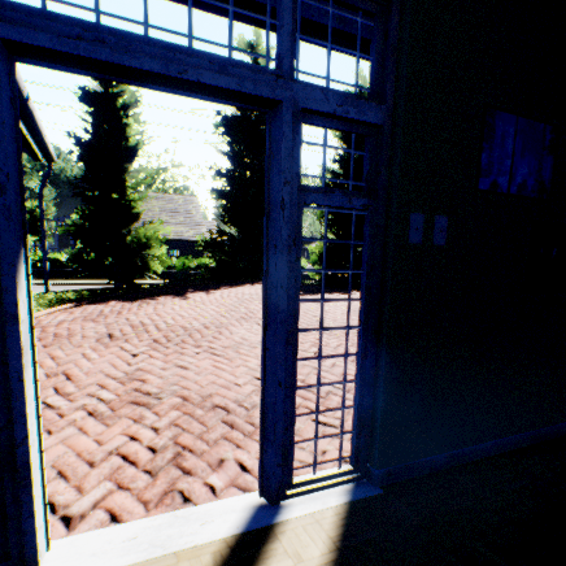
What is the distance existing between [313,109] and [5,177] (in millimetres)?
1416

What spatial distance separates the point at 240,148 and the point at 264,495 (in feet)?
59.7

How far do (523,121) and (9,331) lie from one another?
3144 mm

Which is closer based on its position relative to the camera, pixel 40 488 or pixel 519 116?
pixel 40 488

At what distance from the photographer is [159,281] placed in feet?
111

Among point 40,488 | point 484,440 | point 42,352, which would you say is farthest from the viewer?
point 42,352

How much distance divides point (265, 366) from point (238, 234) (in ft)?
54.3

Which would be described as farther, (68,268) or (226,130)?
(68,268)

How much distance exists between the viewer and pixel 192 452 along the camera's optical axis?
3184mm

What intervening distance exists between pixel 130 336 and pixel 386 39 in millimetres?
5773

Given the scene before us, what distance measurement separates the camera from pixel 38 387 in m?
1.93

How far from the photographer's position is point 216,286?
13.9 meters

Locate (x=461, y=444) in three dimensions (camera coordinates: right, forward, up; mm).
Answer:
(1302, 2820, -1180)

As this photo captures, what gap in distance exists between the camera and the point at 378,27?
244 cm

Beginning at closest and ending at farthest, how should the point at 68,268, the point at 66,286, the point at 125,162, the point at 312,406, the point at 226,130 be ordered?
the point at 312,406 < the point at 125,162 < the point at 226,130 < the point at 66,286 < the point at 68,268

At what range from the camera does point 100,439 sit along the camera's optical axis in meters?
3.39

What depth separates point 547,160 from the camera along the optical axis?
2874 millimetres

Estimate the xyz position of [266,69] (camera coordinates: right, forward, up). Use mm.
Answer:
(-67, 2166, 1032)

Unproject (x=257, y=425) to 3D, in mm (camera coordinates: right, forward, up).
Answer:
(-218, 3660, -1290)

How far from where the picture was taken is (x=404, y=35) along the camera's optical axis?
237 cm

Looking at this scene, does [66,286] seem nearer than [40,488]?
No

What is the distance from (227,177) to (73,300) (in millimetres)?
10865

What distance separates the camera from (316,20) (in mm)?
3417
